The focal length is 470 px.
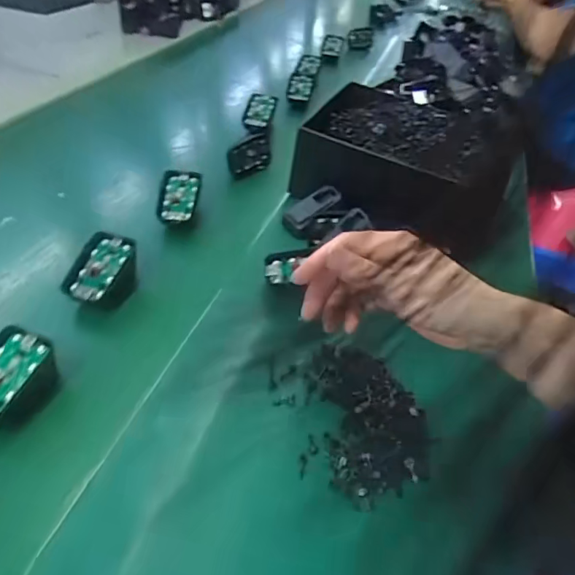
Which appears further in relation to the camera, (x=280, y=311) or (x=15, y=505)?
(x=280, y=311)

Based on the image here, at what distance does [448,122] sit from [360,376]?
0.395m

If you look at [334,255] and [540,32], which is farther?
[540,32]

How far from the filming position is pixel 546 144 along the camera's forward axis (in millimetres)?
1007

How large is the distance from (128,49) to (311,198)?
26.70 inches

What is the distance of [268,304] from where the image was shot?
45.2 cm

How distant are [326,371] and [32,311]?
117.7 cm

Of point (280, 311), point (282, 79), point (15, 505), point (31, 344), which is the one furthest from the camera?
point (282, 79)

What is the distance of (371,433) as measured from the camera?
34.7 cm

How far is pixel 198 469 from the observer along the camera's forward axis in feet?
1.057

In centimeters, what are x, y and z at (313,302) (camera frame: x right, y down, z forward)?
(1.8, 1.0, 32.6)

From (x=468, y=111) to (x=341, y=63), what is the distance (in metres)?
0.374

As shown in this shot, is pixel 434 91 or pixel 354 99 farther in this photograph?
pixel 434 91

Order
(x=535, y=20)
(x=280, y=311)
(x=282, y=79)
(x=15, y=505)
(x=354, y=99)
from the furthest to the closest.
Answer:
1. (x=535, y=20)
2. (x=282, y=79)
3. (x=354, y=99)
4. (x=280, y=311)
5. (x=15, y=505)

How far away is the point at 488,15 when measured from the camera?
1.176 meters

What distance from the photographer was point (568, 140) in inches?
40.72

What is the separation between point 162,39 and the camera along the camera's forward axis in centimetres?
94.5

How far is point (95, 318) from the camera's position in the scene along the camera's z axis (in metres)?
0.427

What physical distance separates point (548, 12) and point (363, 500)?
1.461 m

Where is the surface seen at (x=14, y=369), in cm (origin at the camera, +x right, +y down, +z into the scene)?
(-19.0, 5.7, 32.7)

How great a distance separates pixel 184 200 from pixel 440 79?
50.0 centimetres

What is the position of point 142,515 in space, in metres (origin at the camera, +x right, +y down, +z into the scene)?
(-0.095, 0.149, 0.307)

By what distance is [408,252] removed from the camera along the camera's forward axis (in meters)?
0.314
